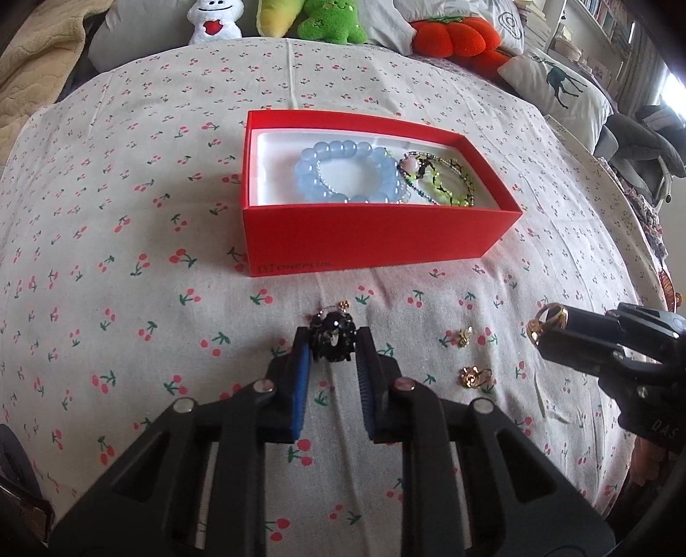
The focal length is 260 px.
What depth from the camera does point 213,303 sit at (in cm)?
12.9

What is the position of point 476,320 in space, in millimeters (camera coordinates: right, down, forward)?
(96, 33, 154)

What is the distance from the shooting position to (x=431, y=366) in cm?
13.6

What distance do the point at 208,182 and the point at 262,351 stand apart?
5.05 inches

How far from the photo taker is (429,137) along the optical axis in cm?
18.4

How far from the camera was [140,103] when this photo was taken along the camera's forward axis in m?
0.222

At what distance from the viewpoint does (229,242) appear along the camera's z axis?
15.1cm

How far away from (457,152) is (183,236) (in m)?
0.219

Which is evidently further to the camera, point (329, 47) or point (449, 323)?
point (329, 47)

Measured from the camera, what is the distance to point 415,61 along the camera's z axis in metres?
0.370

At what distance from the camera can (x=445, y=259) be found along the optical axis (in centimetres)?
17.8

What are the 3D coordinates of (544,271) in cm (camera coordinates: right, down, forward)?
(19.9, 0.2, 18.8)

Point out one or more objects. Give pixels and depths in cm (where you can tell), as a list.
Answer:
- red box (373, 240): 13.8 cm
- black beaded ornament (335, 343): 11.6 cm
- blue bead bracelet (347, 172)

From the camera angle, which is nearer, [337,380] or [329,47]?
[337,380]

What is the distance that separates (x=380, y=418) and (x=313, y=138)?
0.534ft

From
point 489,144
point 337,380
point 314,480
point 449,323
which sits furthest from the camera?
point 489,144

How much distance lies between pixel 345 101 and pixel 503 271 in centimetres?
25.4

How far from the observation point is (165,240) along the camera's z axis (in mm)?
142
